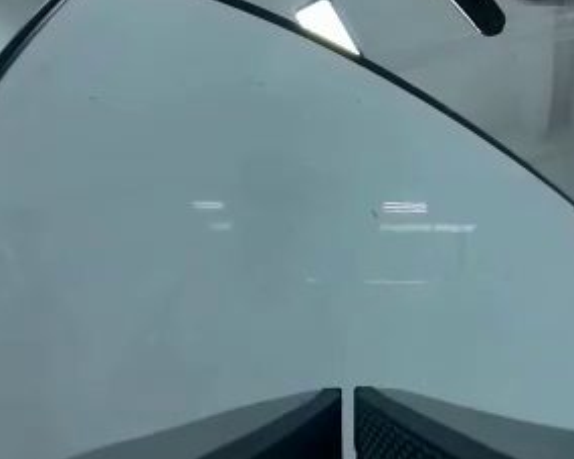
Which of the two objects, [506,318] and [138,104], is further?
[506,318]

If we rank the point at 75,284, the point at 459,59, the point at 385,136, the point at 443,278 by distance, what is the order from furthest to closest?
the point at 459,59 > the point at 385,136 > the point at 443,278 > the point at 75,284

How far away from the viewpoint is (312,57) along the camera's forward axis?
380mm

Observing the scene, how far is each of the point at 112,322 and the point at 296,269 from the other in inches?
6.02

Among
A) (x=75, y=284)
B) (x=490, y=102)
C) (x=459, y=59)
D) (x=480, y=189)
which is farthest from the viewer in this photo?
(x=490, y=102)

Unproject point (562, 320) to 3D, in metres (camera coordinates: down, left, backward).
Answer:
(0.178, -0.536, -0.433)

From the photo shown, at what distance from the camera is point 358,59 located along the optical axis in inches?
16.60

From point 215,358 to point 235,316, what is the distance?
0.04 metres

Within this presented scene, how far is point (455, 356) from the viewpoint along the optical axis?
0.31 m

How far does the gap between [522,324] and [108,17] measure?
2.258 ft

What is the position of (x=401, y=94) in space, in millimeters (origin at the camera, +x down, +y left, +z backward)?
(-215, -171, -434)

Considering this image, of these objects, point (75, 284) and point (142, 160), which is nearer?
point (75, 284)

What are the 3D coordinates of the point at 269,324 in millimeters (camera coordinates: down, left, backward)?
(78, 16, -247)

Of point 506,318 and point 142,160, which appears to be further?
point 506,318

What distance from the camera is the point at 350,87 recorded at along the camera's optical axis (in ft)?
1.28

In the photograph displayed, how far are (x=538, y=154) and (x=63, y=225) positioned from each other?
3476mm

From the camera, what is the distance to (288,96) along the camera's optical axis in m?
0.34

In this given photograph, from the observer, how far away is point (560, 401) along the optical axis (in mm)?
360

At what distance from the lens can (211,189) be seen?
26.9 cm

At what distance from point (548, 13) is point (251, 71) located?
2461 millimetres

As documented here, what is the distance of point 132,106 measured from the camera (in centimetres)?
26.6

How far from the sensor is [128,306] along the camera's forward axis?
215mm

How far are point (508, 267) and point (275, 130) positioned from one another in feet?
1.34
